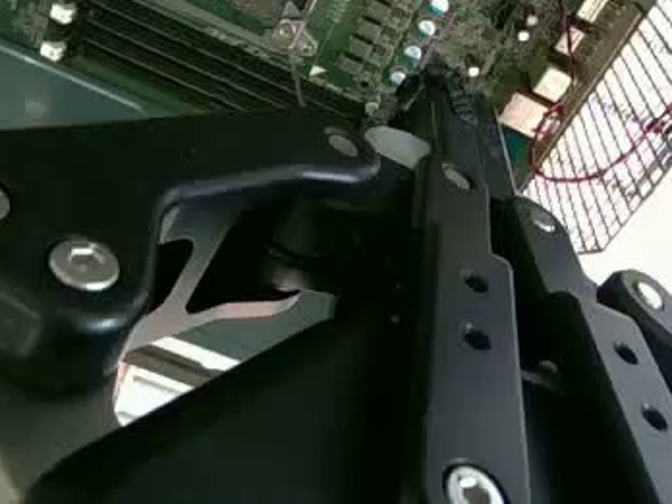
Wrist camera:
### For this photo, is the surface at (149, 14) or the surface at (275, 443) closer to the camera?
the surface at (275, 443)

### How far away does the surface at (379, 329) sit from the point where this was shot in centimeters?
9.3 centimetres

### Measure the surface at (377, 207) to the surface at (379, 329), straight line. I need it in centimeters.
2.9 centimetres

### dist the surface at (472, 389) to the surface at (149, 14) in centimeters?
31.9 centimetres

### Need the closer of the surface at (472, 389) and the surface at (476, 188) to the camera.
the surface at (472, 389)

